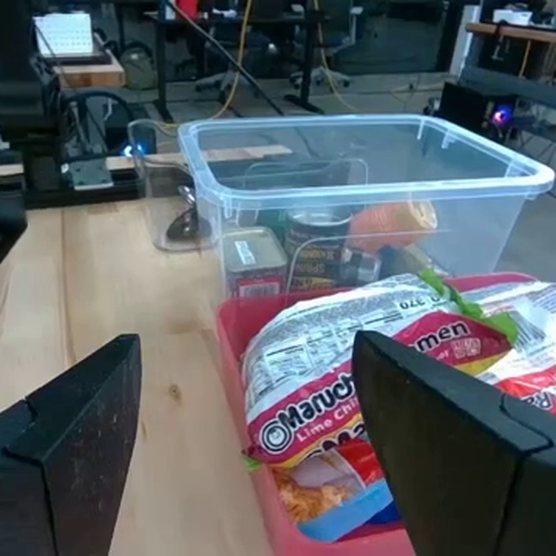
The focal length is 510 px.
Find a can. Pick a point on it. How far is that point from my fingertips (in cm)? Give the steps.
Where the fingertips would meet: at (261, 363), depth: about 10.9 cm
Can: at (255, 261), depth: about 36.4 cm
Ahead = object depth - fingertip depth = 36.4 - 10.9 = 25.5 cm
Right of the fingertips: about 2.1 cm
Down from the fingertips: about -3.0 cm
Straight-line distance = sqrt(ahead^2 + right^2 + down^2) = sqrt(25.5^2 + 2.1^2 + (-3.0)^2) = 25.8 cm
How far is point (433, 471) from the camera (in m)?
0.08
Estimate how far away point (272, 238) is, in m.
0.35
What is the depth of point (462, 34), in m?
4.16
